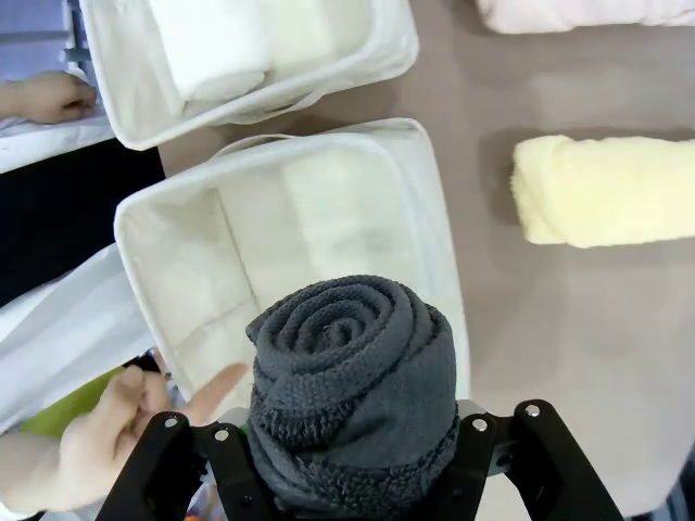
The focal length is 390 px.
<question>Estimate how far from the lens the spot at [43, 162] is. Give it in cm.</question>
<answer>40 cm or so.</answer>
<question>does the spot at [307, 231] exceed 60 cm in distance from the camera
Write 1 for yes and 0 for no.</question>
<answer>0</answer>
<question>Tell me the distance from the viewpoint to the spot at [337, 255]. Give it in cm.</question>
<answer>Approximately 37 cm.</answer>
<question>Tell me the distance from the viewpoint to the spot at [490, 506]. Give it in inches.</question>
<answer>It's 18 in away.</answer>
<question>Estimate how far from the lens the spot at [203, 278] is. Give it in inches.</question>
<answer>Roughly 13 in from the viewpoint.</answer>
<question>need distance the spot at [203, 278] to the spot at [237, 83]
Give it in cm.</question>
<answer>roughly 17 cm</answer>
